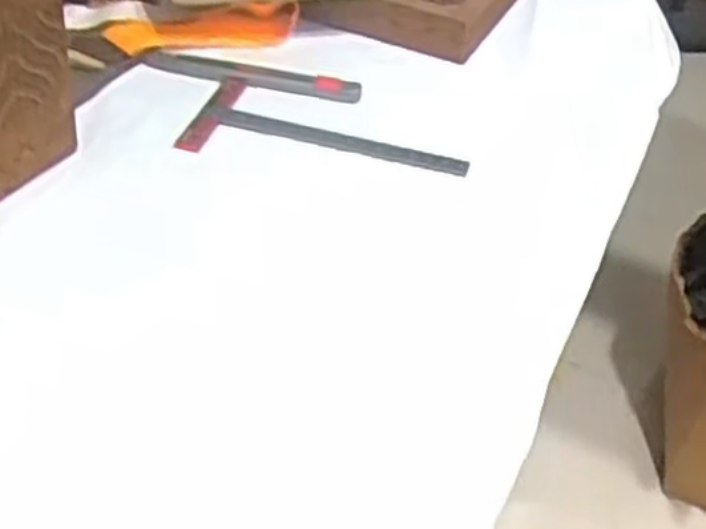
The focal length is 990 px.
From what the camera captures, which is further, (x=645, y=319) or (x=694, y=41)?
(x=694, y=41)

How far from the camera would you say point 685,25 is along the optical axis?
258.5 cm

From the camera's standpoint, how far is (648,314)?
5.287ft

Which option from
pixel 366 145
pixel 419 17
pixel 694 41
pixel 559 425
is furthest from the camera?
pixel 694 41

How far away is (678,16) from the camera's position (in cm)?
258.2

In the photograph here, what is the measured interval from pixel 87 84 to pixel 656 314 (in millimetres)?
1195

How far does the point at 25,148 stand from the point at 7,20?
72 mm

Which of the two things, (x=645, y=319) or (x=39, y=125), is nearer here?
(x=39, y=125)

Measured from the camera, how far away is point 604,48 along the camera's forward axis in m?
0.829

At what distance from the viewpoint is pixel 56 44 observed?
0.528 metres

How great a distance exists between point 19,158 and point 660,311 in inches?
51.20

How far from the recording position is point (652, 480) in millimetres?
1313

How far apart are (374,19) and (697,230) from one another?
85.8 centimetres

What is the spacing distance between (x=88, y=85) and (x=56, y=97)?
0.349 feet

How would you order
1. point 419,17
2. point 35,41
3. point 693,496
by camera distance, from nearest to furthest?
point 35,41, point 419,17, point 693,496

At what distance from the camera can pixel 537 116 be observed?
753mm

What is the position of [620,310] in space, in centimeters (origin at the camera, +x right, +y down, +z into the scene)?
(43.8, 7.5, 160.2)

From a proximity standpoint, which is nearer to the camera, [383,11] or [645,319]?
[383,11]

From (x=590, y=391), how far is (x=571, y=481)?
25.3cm

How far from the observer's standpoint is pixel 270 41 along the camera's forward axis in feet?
2.380

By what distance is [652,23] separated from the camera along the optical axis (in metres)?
0.866

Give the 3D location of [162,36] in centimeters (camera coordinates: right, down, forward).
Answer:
(-13.1, -15.7, 68.3)

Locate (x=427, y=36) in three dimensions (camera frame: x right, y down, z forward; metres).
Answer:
(0.054, -0.164, 0.708)
